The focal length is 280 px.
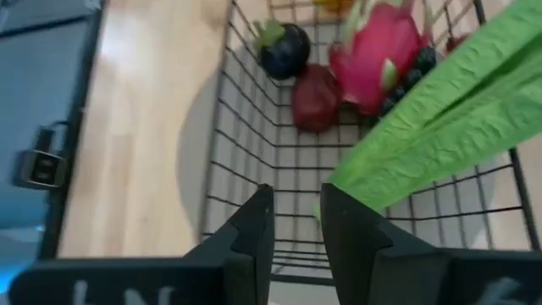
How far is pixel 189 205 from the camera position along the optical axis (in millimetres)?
345

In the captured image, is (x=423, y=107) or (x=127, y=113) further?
(x=127, y=113)

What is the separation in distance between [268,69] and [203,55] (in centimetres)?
17.7

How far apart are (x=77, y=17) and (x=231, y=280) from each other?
0.68 m

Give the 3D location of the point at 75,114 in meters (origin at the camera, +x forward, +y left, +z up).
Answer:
(0.430, 0.307, 0.061)

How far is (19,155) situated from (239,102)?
0.966 feet

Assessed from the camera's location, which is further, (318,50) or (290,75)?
(318,50)

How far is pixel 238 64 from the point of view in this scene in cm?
39.9

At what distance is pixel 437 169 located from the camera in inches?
7.38

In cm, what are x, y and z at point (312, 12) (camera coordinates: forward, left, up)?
(40.9, -6.5, 21.3)

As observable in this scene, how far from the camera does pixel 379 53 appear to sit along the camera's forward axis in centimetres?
24.8

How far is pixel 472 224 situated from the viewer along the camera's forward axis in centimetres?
27.7

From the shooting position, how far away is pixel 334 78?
0.30 metres

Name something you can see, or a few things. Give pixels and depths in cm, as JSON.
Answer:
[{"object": "pink dragon fruit", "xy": [379, 44], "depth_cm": 24.8}, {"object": "dark round fruit", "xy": [284, 49], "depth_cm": 28.1}]

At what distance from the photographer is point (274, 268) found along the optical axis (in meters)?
0.30

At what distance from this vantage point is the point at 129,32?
47.0cm

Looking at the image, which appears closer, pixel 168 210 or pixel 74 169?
pixel 168 210

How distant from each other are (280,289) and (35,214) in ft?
1.18
